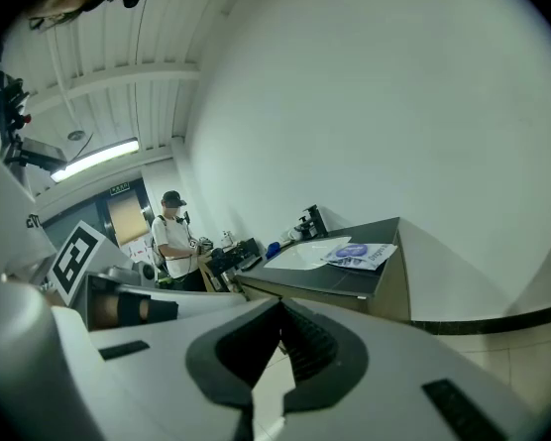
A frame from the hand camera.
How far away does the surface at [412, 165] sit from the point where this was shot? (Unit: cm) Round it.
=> about 43 cm
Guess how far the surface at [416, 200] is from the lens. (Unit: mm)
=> about 454 mm
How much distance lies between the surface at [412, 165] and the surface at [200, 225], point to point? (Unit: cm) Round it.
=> about 255 cm
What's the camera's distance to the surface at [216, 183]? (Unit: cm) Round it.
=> about 170 cm
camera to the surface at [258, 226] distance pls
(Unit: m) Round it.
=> about 1.34 m
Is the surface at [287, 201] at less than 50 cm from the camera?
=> no
